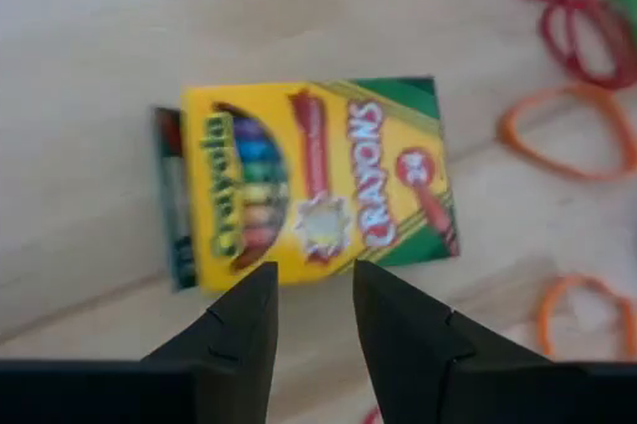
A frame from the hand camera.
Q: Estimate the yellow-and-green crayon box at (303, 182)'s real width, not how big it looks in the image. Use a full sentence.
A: The yellow-and-green crayon box at (303, 182) is approximately 0.096m in width.
